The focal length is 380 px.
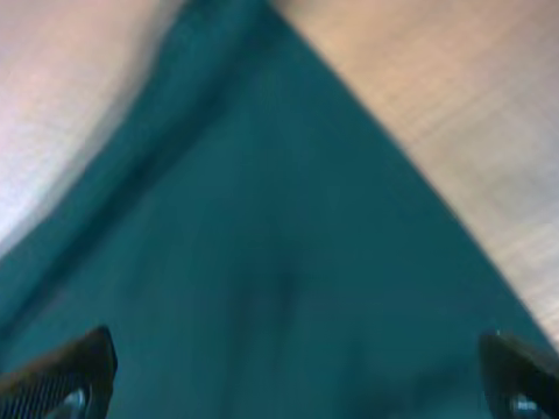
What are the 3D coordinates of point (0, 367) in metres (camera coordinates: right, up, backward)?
(-0.231, -0.131, -0.328)

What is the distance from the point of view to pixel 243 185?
9.18 inches

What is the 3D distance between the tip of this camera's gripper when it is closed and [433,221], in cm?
12.5

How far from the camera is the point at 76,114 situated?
284mm

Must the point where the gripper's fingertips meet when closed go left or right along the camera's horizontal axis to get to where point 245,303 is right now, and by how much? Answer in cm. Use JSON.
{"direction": "left", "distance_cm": 2.7}

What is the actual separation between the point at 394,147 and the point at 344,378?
0.435 ft

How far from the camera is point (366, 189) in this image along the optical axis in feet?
0.671

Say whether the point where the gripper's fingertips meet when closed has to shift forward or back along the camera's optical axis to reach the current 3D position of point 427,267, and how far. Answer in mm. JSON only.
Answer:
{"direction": "forward", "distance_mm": 98}

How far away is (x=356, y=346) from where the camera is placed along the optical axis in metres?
0.209

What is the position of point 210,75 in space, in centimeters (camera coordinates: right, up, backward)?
(-4.3, 8.4, -23.9)

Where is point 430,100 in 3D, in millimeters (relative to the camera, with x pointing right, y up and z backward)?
(78, 56, -189)

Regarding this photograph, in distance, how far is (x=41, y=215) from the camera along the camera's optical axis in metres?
0.303

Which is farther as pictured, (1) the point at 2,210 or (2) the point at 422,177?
(1) the point at 2,210

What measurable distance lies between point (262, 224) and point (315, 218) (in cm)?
3.3

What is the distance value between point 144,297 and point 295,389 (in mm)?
119

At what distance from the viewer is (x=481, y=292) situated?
0.602 feet

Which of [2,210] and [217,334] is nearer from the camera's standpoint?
[217,334]

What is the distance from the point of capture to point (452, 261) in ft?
0.619

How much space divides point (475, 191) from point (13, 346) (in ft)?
1.196

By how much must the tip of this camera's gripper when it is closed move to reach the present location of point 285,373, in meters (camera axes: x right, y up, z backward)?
(-0.002, -0.063, -0.131)

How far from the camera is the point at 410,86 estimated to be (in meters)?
0.193

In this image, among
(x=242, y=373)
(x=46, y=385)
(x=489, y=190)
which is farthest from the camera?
(x=242, y=373)

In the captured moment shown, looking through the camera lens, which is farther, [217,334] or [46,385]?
[217,334]

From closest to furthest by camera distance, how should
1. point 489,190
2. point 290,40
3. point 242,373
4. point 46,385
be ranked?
point 46,385
point 489,190
point 290,40
point 242,373

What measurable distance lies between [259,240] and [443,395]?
0.132m

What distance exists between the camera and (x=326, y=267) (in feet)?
0.702

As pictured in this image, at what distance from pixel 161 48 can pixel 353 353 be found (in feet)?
0.740
